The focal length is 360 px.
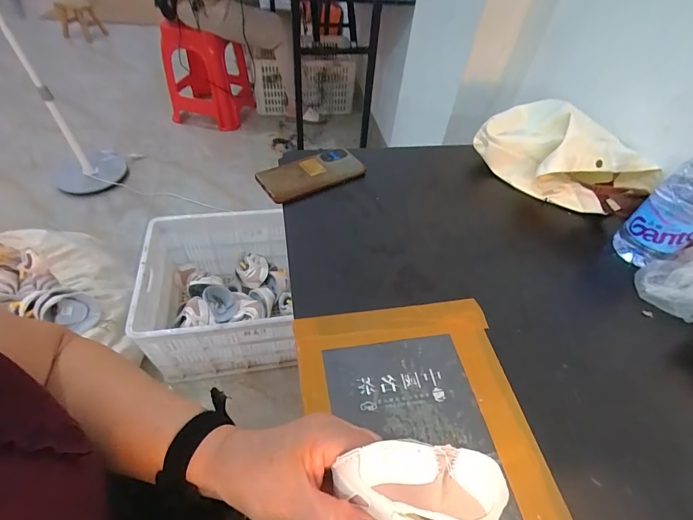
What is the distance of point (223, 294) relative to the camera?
1164 millimetres

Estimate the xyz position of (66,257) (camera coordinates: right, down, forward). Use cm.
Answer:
(-80.3, -0.7, 102.0)

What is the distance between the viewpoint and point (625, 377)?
391 mm

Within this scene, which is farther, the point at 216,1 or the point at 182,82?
the point at 182,82

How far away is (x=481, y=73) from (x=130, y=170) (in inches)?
63.51

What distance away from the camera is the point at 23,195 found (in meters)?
1.617

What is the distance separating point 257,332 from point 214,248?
421 mm

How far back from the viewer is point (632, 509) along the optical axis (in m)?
0.300

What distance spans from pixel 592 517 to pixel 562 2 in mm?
946

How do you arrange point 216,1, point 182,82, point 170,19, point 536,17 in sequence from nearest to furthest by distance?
point 536,17 → point 216,1 → point 170,19 → point 182,82

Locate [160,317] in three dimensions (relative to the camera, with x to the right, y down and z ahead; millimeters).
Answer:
(-641, 198, 1225)

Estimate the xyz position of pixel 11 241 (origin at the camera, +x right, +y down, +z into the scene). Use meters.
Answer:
(-1.003, -0.054, 1.063)

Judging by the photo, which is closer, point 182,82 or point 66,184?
point 66,184

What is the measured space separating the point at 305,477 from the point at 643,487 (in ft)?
0.999

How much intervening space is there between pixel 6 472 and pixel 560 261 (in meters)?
0.587

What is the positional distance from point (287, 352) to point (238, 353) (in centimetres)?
14.3

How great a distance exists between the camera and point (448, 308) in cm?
42.5

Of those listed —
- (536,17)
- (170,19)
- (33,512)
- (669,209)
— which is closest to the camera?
(33,512)

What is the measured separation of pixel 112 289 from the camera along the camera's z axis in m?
1.026

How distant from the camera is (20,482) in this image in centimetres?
19.6

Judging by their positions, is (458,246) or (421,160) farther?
(421,160)

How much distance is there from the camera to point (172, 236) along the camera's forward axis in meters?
1.155

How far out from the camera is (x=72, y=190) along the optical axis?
64.73 inches
